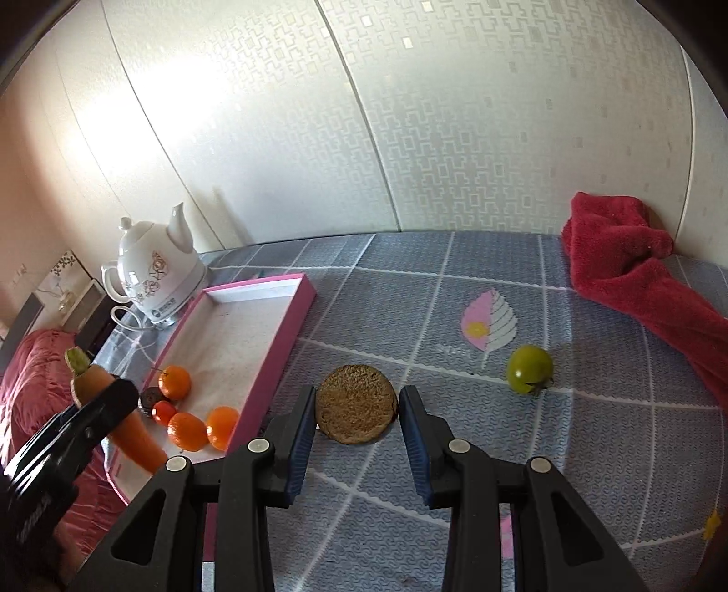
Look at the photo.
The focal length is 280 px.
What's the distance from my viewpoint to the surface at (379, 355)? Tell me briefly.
Looking through the camera, the surface at (379, 355) is about 22.9 cm away.
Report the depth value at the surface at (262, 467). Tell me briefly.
The surface at (262, 467) appears at a camera distance of 7.1 cm.
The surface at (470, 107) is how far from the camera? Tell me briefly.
The surface at (470, 107) has a depth from the camera of 19.8 cm.
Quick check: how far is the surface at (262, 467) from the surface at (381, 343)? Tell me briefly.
The real-world distance between the surface at (262, 467) and the surface at (381, 343) is approximately 17.4 cm.
